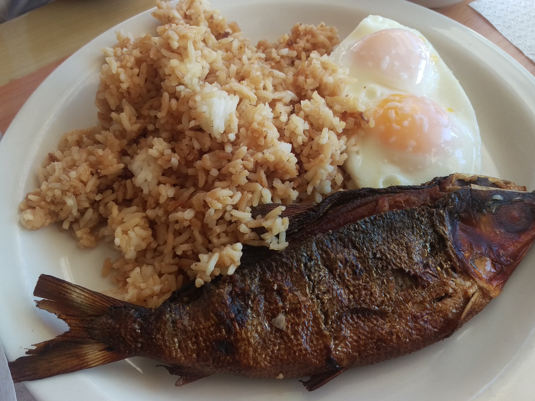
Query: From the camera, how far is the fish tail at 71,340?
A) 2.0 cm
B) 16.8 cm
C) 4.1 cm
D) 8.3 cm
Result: B
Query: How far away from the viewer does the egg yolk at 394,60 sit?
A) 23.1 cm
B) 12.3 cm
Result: A
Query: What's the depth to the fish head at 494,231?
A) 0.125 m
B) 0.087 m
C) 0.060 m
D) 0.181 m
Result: D
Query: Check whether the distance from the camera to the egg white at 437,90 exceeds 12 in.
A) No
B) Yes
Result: A
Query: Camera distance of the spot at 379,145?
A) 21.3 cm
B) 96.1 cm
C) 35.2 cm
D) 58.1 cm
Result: A
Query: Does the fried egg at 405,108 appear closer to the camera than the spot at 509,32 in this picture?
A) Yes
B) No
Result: A
